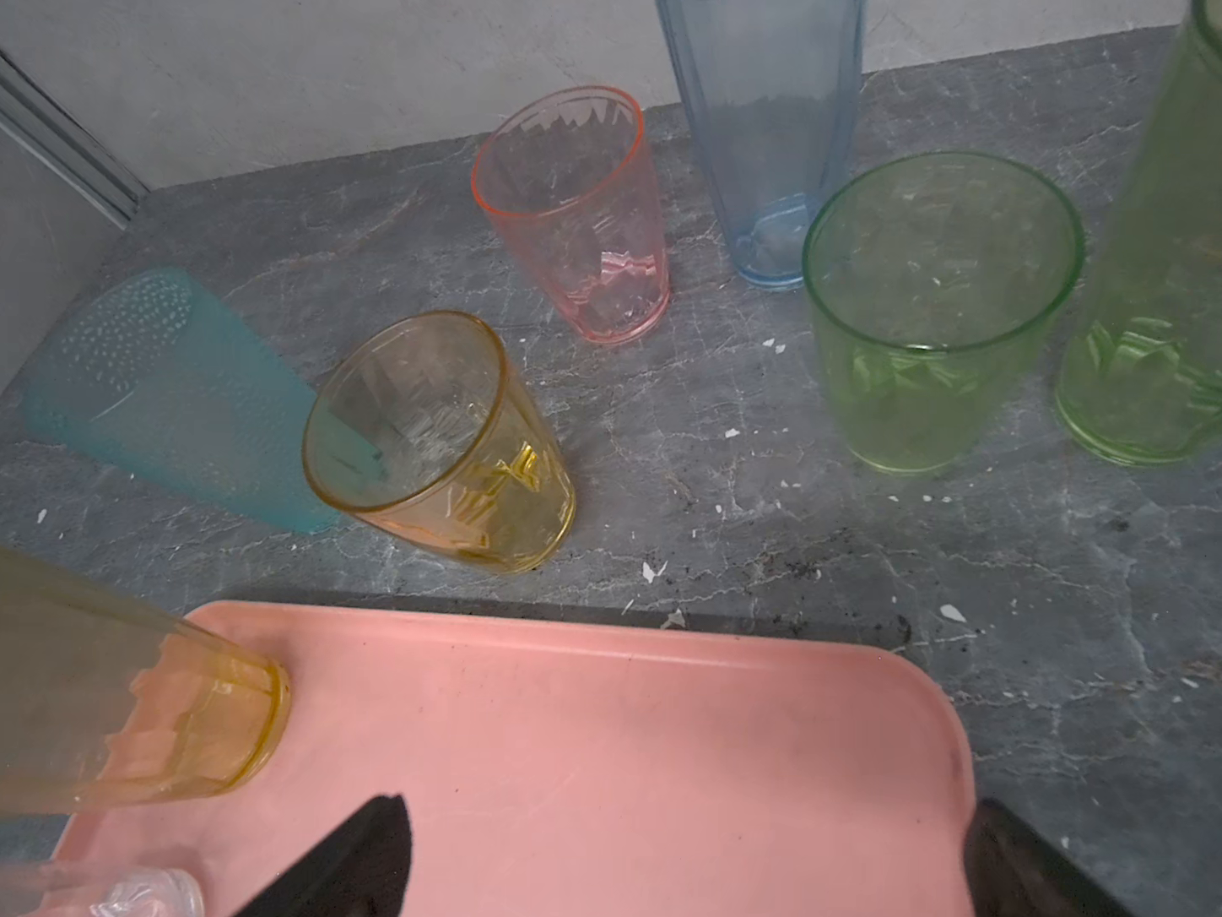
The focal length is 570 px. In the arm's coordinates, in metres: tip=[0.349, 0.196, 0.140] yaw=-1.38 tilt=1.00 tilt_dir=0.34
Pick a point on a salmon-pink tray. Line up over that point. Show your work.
Salmon-pink tray: pixel (689, 809)
Going straight down, the gripper lands at: (762, 830)
Offset right in the image ~ -0.026 m
Offset up in the image ~ 0.007 m
Image right, in the arm's axes = (cos(yaw), sin(yaw)) = (cos(-1.38), sin(-1.38)) = (0.190, -0.982)
Image up, in the arm's axes = (-sin(yaw), cos(yaw)) = (0.982, 0.190)
Move = offset right * image right + offset up * image up = -0.026 * (0.190, -0.982) + 0.007 * (0.982, 0.190) = (0.002, 0.027) m
New position = tip + move = (0.349, 0.196) + (0.002, 0.027) = (0.351, 0.223) m
Length of the move = sqrt(0.002**2 + 0.027**2) = 0.027 m
Lined up before the move (within 0.02 m)? 0.027 >= 0.02, so no
